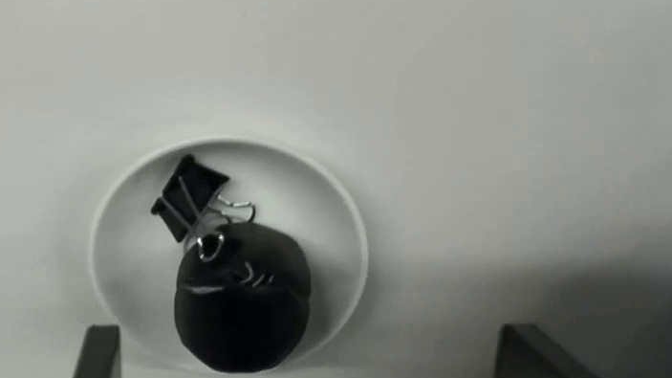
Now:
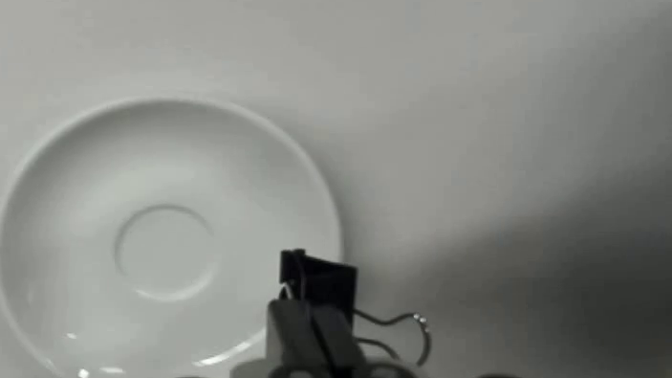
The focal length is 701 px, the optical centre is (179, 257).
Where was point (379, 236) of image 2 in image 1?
[379, 295]
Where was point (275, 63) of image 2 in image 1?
[365, 148]
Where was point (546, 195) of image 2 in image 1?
[506, 312]
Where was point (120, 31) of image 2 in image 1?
[265, 80]
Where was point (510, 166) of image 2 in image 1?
[492, 283]
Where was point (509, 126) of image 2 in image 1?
[504, 256]
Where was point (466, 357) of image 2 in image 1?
out of view
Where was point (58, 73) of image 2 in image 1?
[204, 90]
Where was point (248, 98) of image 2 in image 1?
[334, 164]
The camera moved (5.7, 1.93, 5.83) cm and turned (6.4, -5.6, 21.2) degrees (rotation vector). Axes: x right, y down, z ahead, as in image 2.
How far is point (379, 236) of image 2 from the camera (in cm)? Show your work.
Same point in image 1: (379, 295)
Lens distortion: small
With the camera's turn undone = (379, 295) rotated by (-6.4, 5.6, -21.2) degrees = (470, 284)
Shift in x = 470 − 379 = 91 px
Pixels from centre = 470 − 179 = 291 px
Depth = (focal length × move right − pixels from centre × move ahead) / shift = (701 × 5.7 − 291 × 5.83) / 91 = (3995.7 − 1696.53) / 91 = 2299.17 / 91 = 25.3 cm
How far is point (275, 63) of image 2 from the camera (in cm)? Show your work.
Same point in image 1: (365, 148)
Lens distortion: small
With the camera's turn undone = (365, 148) rotated by (-6.4, 5.6, -21.2) degrees = (396, 151)
Shift in x = 396 − 275 = 121 px
Pixels from centre = 396 − 179 = 217 px
Depth = (focal length × move right − pixels from centre × move ahead) / shift = (701 × 5.7 − 217 × 5.83) / 121 = (3995.7 − 1265.11) / 121 = 2730.59 / 121 = 22.6 cm
